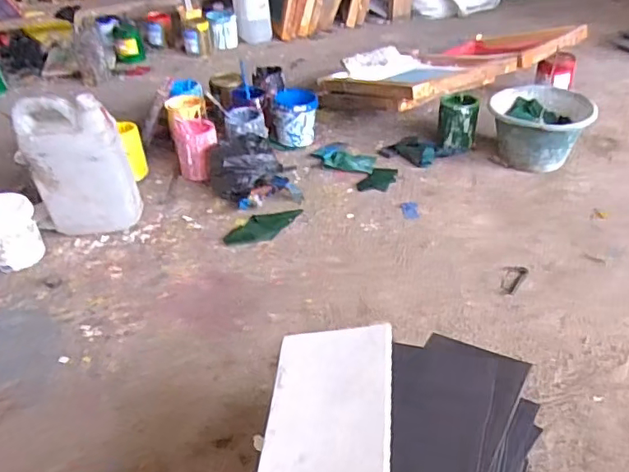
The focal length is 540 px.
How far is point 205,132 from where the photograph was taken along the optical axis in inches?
52.50

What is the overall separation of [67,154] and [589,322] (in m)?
1.039

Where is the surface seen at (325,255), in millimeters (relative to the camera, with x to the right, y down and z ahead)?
(23, 40, 1134)

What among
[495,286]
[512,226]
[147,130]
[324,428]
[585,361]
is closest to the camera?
[324,428]

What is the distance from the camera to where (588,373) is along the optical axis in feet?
2.846

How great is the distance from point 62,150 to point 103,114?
0.108 meters

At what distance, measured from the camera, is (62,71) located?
1.970 metres

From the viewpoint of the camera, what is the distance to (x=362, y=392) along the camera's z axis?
1.924 ft

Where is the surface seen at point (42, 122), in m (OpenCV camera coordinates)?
(-0.529, -0.220, 1.062)

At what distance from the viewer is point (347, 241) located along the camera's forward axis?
116.9 centimetres

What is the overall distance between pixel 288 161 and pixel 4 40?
1253 millimetres

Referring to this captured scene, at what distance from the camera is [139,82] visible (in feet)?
6.304

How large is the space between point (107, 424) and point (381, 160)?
0.903 metres

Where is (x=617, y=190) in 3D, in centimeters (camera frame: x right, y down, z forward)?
(71.0, -10.7, 125.2)

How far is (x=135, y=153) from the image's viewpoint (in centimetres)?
134.1

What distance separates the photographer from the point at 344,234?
118.9cm

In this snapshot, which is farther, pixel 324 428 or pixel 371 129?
pixel 371 129

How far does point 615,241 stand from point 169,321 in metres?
0.916

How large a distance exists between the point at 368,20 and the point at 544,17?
687mm

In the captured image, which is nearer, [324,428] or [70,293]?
[324,428]

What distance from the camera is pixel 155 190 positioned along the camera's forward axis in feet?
4.433

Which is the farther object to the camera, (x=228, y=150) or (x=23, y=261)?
(x=228, y=150)

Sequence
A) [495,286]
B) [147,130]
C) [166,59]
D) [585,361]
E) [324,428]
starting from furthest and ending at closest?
[166,59]
[147,130]
[495,286]
[585,361]
[324,428]
